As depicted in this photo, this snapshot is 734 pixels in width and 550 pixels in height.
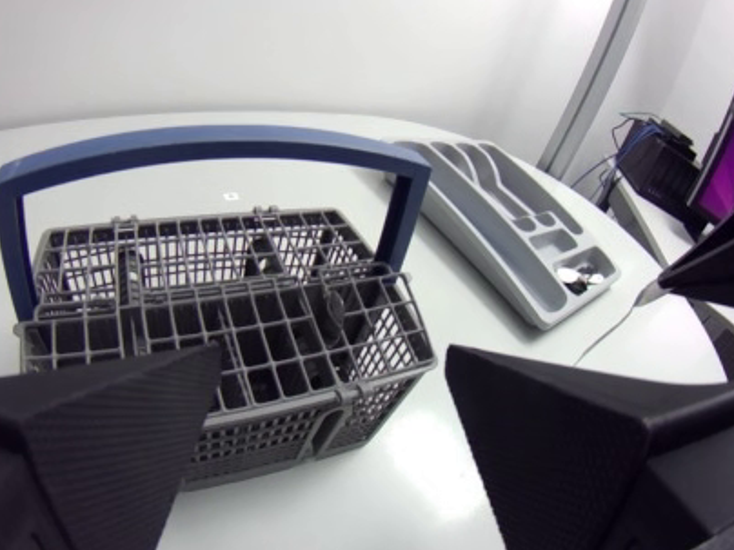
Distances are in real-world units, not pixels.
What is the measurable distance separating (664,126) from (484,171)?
0.90 metres

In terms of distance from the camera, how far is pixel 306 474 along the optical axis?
0.27 metres

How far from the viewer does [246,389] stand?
0.18 m

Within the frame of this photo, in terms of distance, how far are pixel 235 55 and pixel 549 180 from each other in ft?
2.37

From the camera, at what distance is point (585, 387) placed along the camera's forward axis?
6.5 cm

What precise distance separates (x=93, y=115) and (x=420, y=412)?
2.167 ft

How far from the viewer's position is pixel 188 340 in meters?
0.20

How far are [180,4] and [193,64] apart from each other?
0.11 metres

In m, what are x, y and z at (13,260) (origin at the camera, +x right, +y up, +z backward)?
(-0.151, 0.004, -0.129)

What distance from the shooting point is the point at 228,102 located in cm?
66.3

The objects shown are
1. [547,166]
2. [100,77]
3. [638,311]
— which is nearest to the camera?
[100,77]

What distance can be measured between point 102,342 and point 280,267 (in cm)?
11.6

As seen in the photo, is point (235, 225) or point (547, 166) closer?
point (235, 225)

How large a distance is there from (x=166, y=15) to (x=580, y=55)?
1.16 metres

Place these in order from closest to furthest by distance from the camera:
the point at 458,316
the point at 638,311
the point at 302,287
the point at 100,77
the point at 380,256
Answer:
the point at 302,287
the point at 380,256
the point at 458,316
the point at 100,77
the point at 638,311

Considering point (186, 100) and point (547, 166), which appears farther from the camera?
point (547, 166)

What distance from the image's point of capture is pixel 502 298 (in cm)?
49.2

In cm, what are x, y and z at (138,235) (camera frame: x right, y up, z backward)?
(-14.7, 2.4, -23.6)

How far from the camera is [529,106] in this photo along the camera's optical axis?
1089 millimetres

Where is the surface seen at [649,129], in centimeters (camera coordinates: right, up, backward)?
(93.9, 45.2, -105.7)

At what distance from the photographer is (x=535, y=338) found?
0.46 m

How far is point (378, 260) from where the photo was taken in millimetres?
260

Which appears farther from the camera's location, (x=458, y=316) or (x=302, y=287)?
(x=458, y=316)
